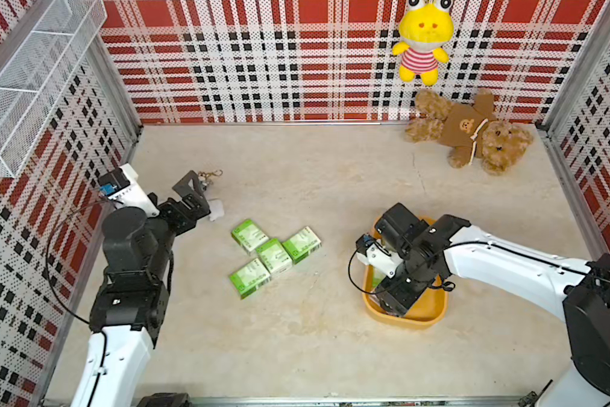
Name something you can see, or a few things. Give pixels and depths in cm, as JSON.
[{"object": "yellow frog plush toy", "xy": [421, 52], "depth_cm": 99.9}, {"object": "brown teddy bear", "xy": [472, 132], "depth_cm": 111.2}]
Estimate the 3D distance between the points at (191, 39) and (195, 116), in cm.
25.4
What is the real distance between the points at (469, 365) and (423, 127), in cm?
56.1
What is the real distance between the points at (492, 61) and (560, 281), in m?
0.774
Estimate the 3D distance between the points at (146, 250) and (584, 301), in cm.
52.2
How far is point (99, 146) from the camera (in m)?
1.118
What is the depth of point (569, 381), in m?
0.554
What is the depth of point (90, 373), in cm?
48.7
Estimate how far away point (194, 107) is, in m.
1.247
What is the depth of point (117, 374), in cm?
48.6
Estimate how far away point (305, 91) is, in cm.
121.7
